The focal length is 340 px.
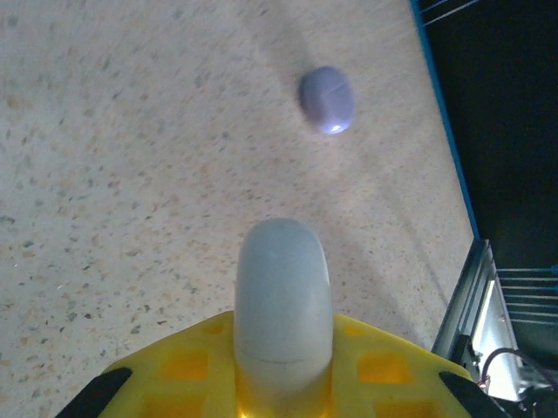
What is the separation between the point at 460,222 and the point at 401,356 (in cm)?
48.3

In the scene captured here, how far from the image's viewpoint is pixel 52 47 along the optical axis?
0.444 ft

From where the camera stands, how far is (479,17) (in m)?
0.457

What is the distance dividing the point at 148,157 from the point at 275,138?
91 millimetres

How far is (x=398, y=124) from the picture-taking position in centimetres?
37.1

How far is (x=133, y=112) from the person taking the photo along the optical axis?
0.514 feet

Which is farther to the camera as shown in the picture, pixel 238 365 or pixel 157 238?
pixel 157 238

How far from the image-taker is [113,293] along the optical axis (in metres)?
0.141

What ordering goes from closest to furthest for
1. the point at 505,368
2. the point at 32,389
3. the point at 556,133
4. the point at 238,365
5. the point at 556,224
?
the point at 238,365 → the point at 32,389 → the point at 556,133 → the point at 556,224 → the point at 505,368

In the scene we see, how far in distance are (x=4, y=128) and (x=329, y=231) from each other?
19.7cm

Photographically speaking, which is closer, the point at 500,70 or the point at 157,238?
the point at 157,238

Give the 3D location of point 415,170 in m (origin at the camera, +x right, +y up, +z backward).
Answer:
(0.156, 0.044, -0.388)

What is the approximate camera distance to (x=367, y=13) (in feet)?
1.143

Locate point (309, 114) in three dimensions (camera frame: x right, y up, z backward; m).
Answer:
(0.022, 0.069, -0.248)

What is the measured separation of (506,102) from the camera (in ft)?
1.572

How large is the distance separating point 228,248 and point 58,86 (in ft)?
0.352

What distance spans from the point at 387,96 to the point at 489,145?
26.0 centimetres

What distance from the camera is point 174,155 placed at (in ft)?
0.557

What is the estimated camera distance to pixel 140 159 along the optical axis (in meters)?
0.157

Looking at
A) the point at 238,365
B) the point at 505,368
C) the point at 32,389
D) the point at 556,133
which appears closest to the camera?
the point at 238,365

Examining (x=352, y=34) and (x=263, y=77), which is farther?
(x=352, y=34)

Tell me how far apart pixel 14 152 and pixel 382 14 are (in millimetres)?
384

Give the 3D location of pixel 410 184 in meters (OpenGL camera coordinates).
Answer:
(0.145, 0.027, -0.373)
